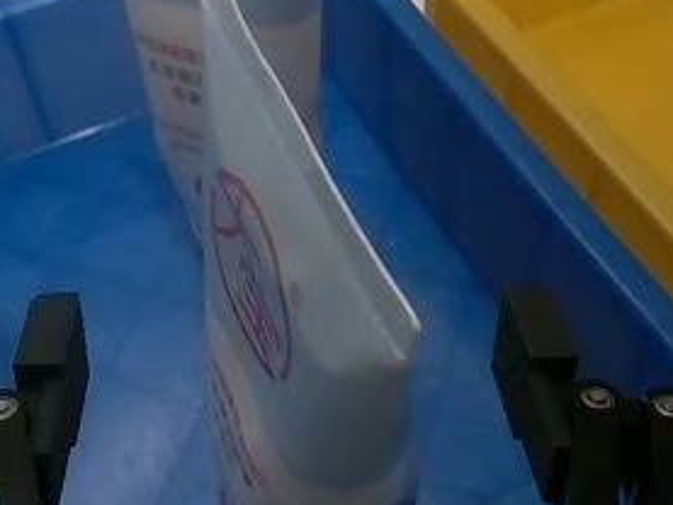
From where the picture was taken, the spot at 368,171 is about 361 millimeters away.
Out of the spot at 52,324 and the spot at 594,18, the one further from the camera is the spot at 594,18.
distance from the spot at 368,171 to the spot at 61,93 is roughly 118 millimeters
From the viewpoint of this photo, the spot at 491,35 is 309 millimeters away.
